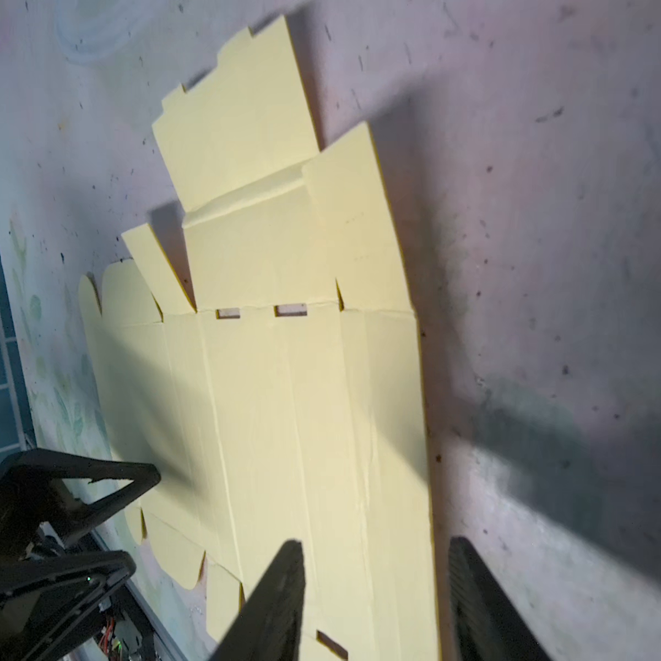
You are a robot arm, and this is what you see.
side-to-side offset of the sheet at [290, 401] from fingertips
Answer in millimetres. Measured left/right from the fingertips, the sheet at [290, 401] sits 32 millimeters left.
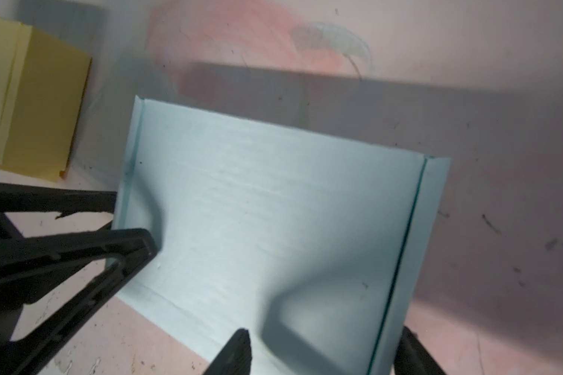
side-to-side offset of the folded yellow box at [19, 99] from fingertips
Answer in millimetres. Measured left/right from the fingertips, the folded yellow box at [19, 99] sits 221 millimeters left.
